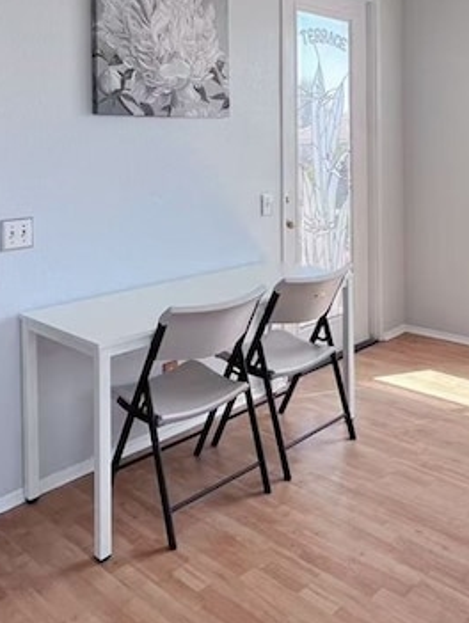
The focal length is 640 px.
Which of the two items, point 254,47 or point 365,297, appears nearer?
point 254,47

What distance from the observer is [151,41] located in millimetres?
2862

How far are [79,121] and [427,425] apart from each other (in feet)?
7.17

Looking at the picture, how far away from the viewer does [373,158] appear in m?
4.31

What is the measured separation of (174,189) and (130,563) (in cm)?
154

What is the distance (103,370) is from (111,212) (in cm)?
86

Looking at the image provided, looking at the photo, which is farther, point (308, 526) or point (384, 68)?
point (384, 68)

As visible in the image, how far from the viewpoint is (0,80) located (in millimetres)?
2499

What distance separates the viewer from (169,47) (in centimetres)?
293

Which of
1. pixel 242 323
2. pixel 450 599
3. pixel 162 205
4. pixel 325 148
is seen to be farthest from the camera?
pixel 325 148

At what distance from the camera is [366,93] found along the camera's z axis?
4194mm

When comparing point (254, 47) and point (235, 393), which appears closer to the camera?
point (235, 393)

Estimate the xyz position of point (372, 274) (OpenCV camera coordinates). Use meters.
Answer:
(0.96, -0.28, 4.51)

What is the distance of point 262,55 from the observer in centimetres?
338

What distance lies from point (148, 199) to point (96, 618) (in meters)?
1.60

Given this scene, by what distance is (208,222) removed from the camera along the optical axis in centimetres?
336

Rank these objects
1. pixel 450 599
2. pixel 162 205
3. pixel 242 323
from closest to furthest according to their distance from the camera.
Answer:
pixel 450 599
pixel 242 323
pixel 162 205

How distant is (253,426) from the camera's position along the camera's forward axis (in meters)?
2.78

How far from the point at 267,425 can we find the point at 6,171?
1.77 metres

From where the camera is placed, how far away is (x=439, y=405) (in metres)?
3.54

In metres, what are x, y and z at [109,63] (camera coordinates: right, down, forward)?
(-0.55, -1.09, 2.75)

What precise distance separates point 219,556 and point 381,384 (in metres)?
1.71

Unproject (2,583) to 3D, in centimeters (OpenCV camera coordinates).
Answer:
(-70, 79, 247)
